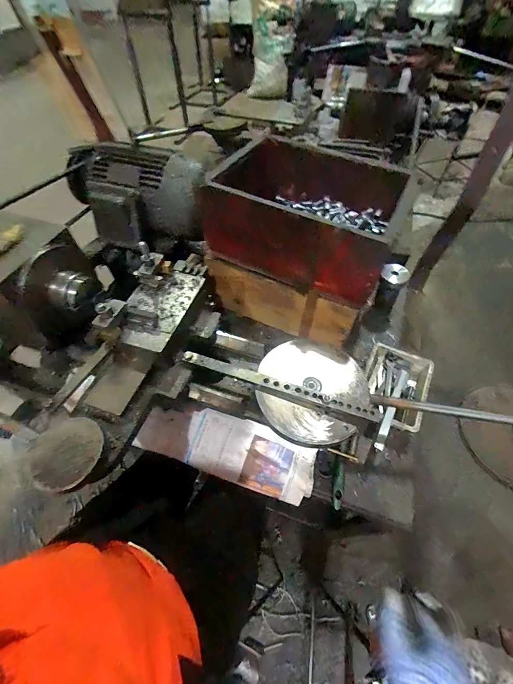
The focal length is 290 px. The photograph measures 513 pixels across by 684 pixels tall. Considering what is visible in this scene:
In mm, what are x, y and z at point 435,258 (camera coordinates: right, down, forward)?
(479, -223, 788)

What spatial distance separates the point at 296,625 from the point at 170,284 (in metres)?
1.15

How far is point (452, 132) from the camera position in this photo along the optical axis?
3.188 feet

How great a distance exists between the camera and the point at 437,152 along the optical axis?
1.01 metres

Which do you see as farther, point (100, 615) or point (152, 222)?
point (152, 222)

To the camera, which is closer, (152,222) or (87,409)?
(87,409)

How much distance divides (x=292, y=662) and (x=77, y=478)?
1.03 metres

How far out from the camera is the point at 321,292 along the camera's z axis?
22.99 inches

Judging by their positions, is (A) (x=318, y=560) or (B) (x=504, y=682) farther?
(A) (x=318, y=560)

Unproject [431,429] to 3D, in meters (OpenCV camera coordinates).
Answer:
(0.723, 0.363, 1.222)

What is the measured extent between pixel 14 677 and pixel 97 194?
0.76m

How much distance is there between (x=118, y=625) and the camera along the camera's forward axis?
279mm

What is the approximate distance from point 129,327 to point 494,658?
0.76 metres

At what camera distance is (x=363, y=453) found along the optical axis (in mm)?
573

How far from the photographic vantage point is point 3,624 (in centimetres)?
20.3

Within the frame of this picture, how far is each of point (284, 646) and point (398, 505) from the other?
819 mm

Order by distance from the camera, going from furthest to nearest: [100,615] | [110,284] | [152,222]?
[110,284]
[152,222]
[100,615]

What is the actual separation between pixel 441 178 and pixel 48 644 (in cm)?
143.1

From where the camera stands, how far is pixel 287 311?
68.5 centimetres

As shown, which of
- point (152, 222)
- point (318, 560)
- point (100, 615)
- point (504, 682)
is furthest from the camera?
point (318, 560)

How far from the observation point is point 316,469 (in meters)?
0.54

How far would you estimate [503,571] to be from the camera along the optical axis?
107.0cm

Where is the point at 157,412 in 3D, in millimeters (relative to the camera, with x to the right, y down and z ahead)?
(-191, 137, 572)
